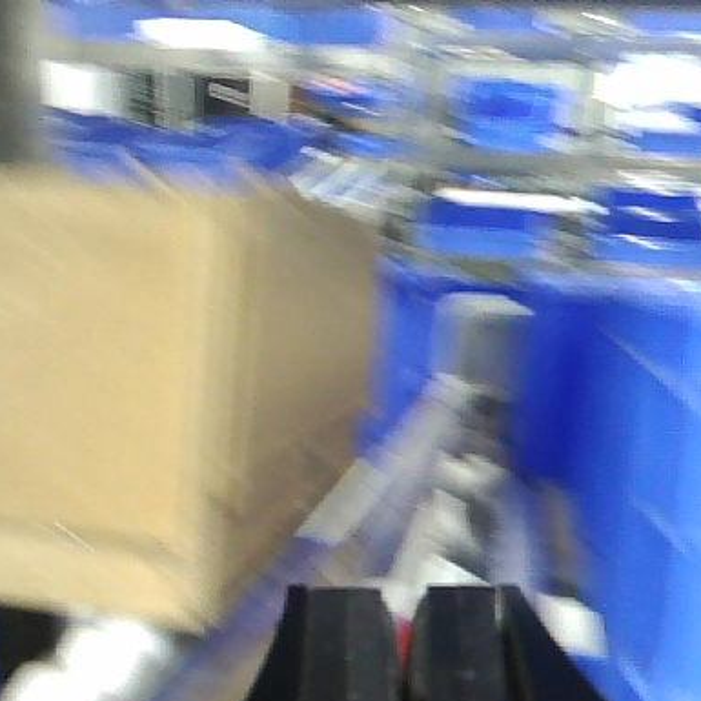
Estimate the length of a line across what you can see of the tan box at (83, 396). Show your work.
True span: about 18.4 cm
Opposite edges: (68, 606), (100, 186)
Span in the image = sqrt((100 - 68)^2 + (606 - 186)^2) = 421 px
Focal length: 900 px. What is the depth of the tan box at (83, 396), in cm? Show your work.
Depth = focal length * true span / span in the image = 900 * 18.4 / 421 = 39.3 cm
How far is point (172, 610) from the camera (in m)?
0.395
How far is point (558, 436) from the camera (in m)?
0.701
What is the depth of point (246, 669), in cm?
40.1
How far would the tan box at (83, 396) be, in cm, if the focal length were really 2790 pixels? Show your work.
Depth = focal length * true span / span in the image = 2790 * 18.4 / 421 = 121.9 cm
